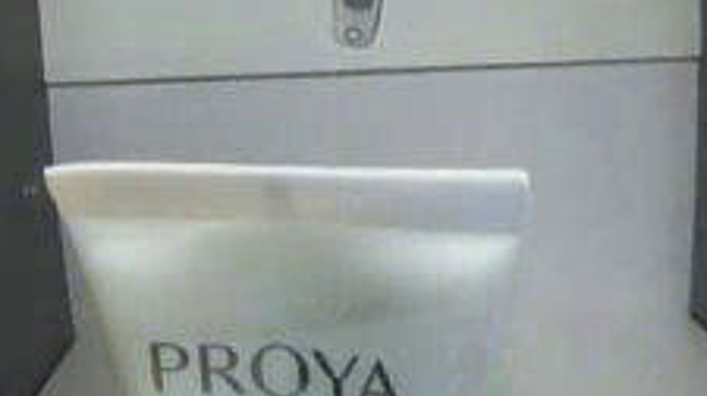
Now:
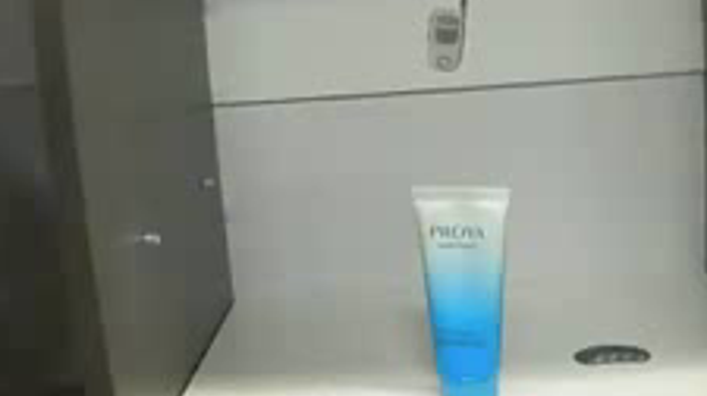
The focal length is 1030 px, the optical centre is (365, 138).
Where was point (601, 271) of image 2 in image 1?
[557, 328]
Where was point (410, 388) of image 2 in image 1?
out of view
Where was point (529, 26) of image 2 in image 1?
out of view
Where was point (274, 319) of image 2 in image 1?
[118, 367]
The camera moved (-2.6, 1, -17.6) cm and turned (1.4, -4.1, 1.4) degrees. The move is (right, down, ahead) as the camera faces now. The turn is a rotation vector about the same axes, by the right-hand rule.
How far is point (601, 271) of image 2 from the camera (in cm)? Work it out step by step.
Match in image 1: (557, 328)
Lens distortion: too large to triangulate
Estimated depth ~ 71.0 cm
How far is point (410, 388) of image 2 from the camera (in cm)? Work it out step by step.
Match in image 1: out of view, so can't triangulate
Estimated depth ~ 54.7 cm
